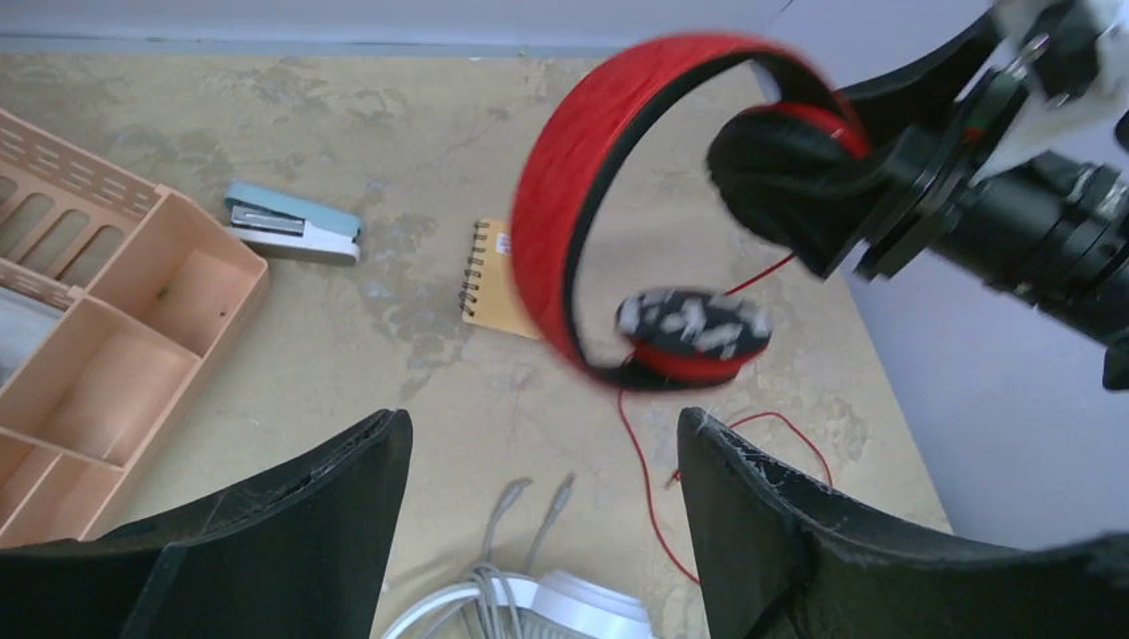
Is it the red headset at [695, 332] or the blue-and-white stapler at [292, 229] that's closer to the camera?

The red headset.

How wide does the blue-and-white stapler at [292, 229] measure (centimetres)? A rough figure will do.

5 centimetres.

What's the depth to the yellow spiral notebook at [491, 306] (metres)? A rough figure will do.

0.52 metres.

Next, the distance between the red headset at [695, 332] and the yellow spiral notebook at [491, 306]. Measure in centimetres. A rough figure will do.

24 centimetres.

